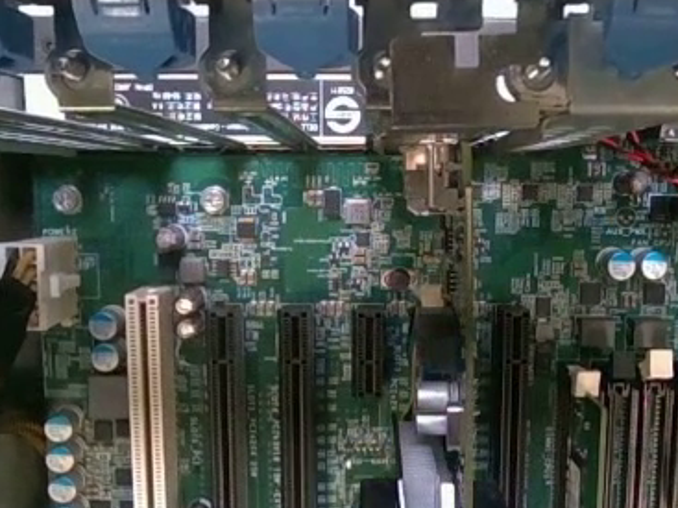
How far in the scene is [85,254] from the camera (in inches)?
8.31

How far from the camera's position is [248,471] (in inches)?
8.41

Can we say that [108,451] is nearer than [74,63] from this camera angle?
No

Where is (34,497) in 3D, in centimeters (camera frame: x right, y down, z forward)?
(-9.1, 7.3, 21.8)

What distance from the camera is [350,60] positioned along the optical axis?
0.299 ft

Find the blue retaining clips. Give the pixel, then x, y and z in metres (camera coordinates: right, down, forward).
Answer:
(303, 23), at (-0.004, -0.026, 0.083)

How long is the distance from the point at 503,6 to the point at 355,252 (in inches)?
4.69

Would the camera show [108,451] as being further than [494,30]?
Yes

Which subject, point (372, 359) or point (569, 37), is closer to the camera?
point (569, 37)

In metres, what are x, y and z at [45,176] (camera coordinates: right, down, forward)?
(-0.083, -0.022, 0.210)

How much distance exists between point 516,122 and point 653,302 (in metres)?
0.128

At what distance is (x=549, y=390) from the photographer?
0.686ft

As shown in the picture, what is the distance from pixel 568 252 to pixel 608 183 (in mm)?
22

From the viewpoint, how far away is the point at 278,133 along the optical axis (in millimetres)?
148

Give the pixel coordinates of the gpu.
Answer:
(466, 387)

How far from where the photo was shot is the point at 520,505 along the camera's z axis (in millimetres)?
211

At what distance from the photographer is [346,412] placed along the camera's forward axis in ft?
0.696

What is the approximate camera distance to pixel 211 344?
0.208 m

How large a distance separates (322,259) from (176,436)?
0.219ft
